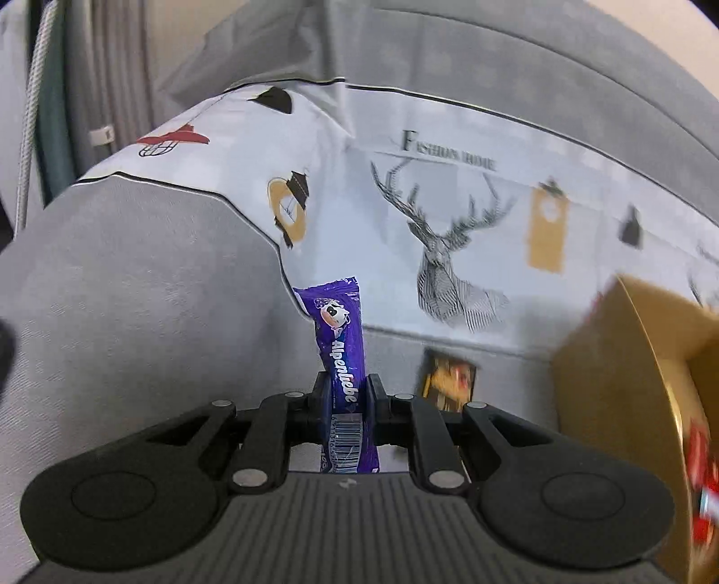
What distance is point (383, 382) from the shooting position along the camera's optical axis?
29.3 centimetres

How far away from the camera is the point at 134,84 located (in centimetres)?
48.8

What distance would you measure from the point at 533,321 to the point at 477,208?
6.22 inches

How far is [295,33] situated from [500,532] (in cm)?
50.8

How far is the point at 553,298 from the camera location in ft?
1.243

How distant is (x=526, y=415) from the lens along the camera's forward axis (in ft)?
0.927

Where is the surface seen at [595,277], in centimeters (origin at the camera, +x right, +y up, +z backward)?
(35.1, 3.3, -38.7)

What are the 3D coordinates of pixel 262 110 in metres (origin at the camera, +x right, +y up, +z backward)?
(-0.100, 0.211, -0.317)

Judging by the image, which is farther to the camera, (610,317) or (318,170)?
(318,170)

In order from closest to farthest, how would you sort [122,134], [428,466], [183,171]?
[428,466], [183,171], [122,134]

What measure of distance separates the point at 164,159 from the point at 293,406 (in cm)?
21.4

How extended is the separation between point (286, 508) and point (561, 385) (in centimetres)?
34.0

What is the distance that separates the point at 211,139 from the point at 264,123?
7.9cm

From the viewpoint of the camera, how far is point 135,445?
2.44 inches

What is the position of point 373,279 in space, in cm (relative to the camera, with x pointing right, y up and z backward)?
(2.3, 2.3, -36.7)

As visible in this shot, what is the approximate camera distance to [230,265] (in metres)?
0.196

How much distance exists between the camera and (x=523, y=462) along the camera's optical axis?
0.193 ft

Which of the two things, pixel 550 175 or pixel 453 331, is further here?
pixel 550 175

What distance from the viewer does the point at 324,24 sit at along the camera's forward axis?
12.44 inches

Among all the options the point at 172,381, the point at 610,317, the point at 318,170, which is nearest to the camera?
the point at 172,381

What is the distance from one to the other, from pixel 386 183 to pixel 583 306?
31.5 centimetres

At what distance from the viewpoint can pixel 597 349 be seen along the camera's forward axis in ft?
0.817

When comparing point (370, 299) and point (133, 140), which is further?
point (133, 140)
